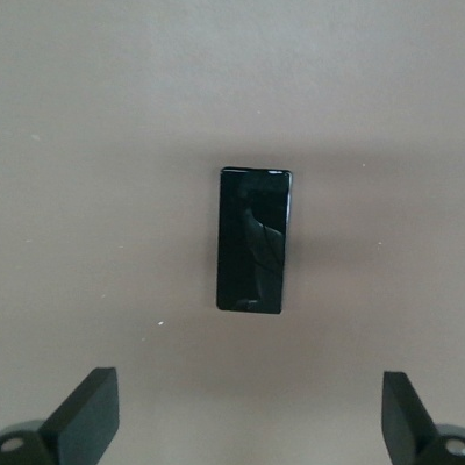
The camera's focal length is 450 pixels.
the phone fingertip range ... 31 cm
